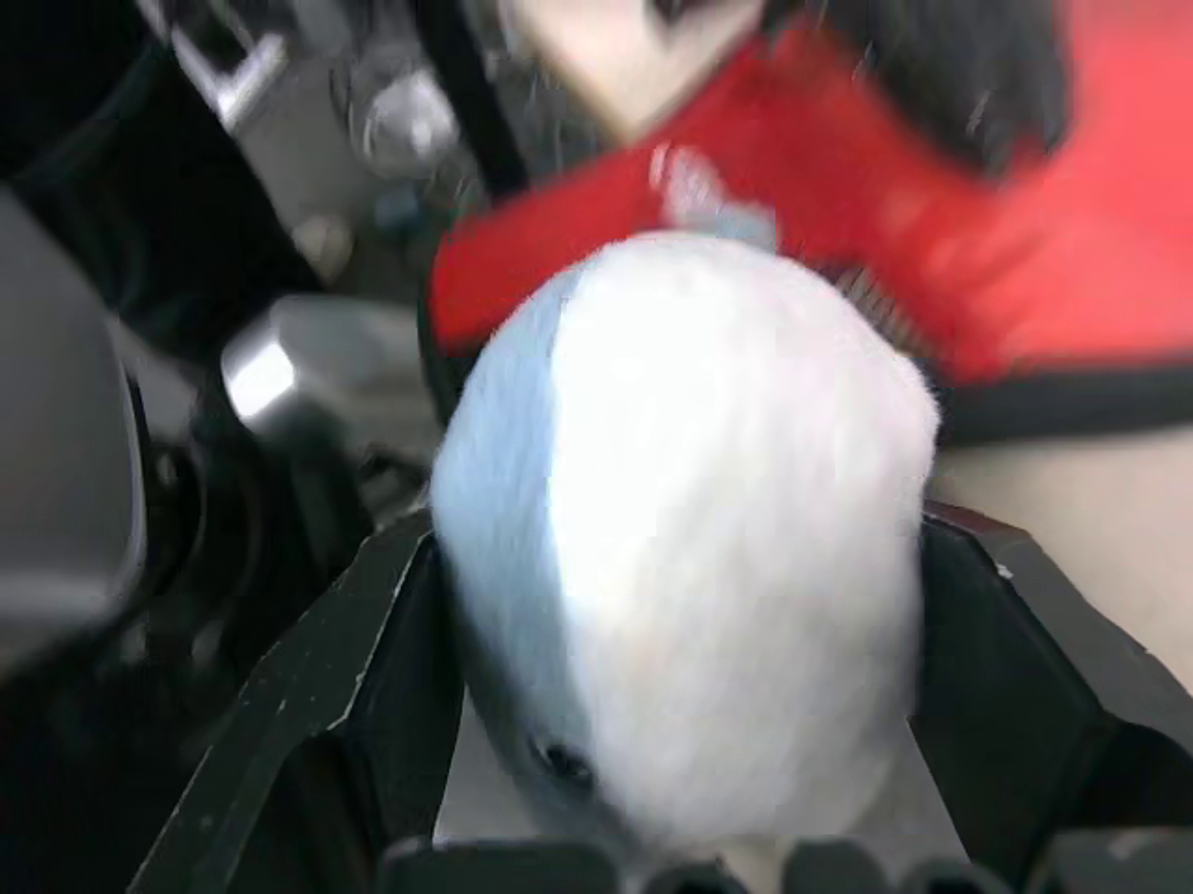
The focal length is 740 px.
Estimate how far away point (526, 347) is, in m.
0.074
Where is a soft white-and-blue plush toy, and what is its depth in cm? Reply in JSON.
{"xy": [681, 470], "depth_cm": 6.7}
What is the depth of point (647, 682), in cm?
6.6
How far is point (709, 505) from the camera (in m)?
0.067
